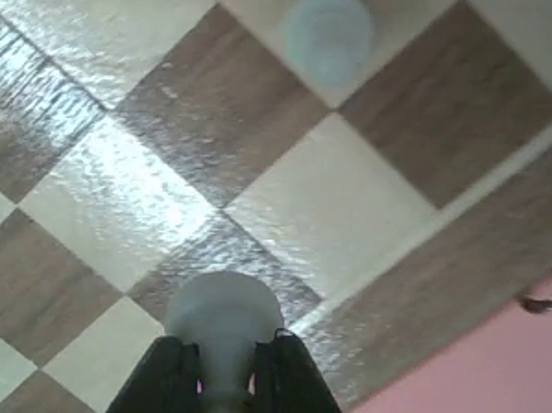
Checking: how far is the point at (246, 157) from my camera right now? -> The depth is 14.1 centimeters.
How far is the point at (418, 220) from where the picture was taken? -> Depth: 14.7 centimeters.
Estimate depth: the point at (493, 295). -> It's roughly 15.5 centimeters from the lens.
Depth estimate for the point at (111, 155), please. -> Maybe 14.2 centimeters.
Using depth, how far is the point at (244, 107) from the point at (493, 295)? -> Just about 6.5 centimeters.
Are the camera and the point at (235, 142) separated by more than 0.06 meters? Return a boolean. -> True
